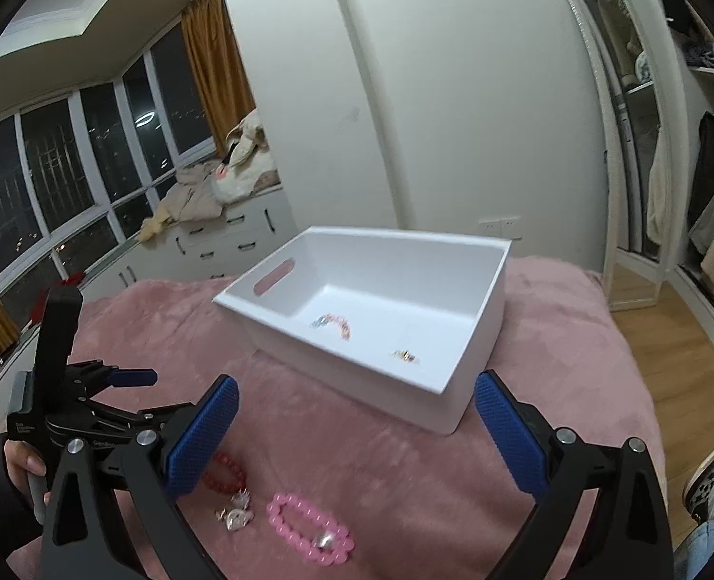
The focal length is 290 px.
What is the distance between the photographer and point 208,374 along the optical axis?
357mm

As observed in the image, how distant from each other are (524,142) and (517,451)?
1094mm

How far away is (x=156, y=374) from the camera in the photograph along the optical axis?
0.249 metres

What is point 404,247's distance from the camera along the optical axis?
33.0 cm

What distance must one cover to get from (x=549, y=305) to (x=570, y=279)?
83 millimetres

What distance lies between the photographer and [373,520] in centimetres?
16.8

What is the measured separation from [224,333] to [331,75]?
0.805 metres

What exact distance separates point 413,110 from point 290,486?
3.462 feet

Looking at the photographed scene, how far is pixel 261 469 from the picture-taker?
229mm

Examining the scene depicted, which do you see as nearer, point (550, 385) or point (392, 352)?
point (550, 385)

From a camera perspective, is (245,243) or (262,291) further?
(245,243)

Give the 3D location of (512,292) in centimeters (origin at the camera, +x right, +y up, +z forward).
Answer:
(19.4, -0.3, 32.8)

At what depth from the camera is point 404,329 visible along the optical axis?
344 mm

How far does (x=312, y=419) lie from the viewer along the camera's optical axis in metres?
0.258

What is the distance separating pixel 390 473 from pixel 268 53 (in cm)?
111.1

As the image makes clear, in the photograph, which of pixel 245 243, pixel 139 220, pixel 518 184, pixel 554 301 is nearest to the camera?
pixel 554 301

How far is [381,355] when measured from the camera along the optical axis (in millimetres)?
190

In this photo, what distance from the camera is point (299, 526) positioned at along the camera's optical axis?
0.588 ft

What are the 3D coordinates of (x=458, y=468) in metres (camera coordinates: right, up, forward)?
(0.079, -0.139, 0.187)

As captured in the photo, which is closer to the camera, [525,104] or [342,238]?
[342,238]

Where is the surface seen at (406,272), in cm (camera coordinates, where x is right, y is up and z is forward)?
(5.9, 2.1, 34.8)

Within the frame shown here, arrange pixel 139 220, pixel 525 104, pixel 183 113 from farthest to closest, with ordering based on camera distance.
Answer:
pixel 139 220
pixel 183 113
pixel 525 104

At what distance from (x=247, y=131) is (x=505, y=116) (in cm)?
110.7
